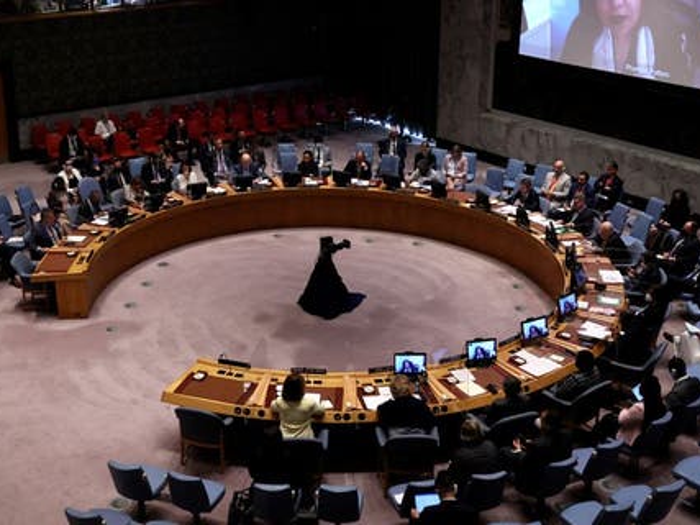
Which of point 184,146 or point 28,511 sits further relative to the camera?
point 184,146

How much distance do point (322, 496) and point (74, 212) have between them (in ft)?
27.0

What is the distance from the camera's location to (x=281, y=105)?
73.4ft

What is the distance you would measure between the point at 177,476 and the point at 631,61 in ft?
40.7

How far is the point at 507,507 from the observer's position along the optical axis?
9206 millimetres

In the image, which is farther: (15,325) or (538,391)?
(15,325)

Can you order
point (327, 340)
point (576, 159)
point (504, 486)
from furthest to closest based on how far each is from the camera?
point (576, 159) > point (327, 340) > point (504, 486)

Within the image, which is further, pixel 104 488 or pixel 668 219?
pixel 668 219

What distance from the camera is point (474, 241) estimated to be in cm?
1565

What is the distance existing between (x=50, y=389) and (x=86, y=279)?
2.12 metres

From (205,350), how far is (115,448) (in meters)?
2.46

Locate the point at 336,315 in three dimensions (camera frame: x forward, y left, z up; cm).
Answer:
(1341, 18, -73)

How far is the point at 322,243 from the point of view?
13136 mm

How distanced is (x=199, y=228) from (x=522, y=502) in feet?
28.0

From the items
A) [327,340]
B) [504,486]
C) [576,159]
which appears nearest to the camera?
[504,486]

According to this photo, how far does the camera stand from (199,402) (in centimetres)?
973

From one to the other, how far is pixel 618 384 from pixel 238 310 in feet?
18.2

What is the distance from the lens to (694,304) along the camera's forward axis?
12.7 meters

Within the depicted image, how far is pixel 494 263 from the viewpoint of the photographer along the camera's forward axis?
15247 millimetres

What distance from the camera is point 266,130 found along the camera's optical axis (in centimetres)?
2174

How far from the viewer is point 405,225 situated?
16.5m

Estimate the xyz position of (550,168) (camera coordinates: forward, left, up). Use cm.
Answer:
(1747, -360, 169)

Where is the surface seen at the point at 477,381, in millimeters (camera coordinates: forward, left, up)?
(10009, -1314, -1221)
